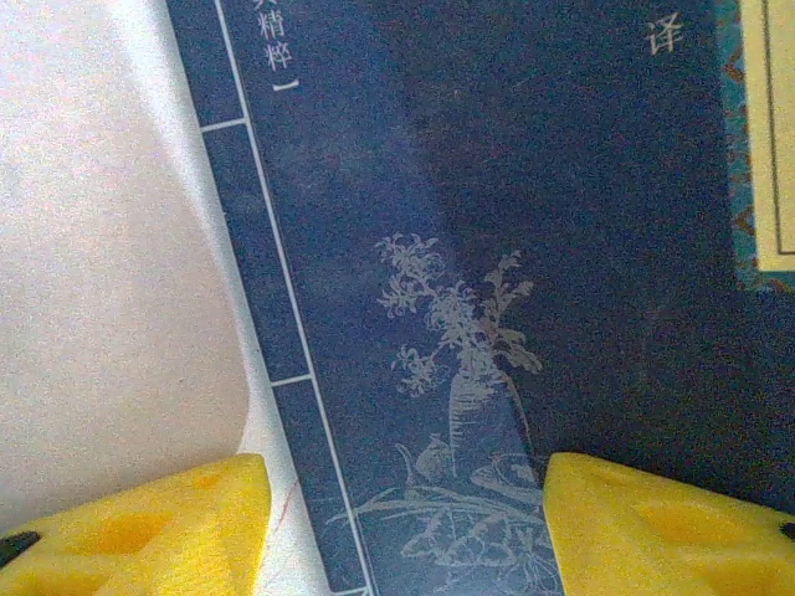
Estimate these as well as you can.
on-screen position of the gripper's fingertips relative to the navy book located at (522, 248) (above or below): Below.
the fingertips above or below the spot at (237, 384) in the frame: Below.
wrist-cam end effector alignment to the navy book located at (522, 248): Right by 2.0 centimeters / up by 4.2 centimeters.
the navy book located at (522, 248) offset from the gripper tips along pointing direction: 1.3 centimeters.
